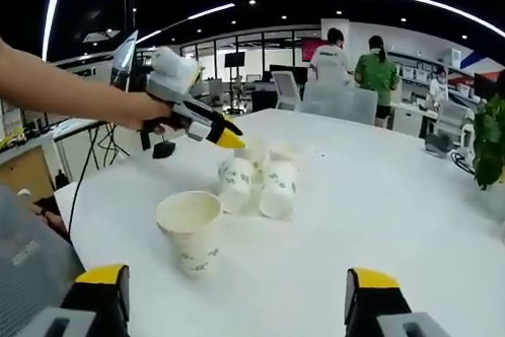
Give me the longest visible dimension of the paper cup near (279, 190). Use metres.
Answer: around 0.103 m
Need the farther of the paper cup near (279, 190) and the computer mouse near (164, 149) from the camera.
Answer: It would be the computer mouse.
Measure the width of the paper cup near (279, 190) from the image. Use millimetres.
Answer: I'd say 53 mm.
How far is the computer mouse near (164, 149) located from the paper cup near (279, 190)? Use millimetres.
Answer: It comes to 422 mm.
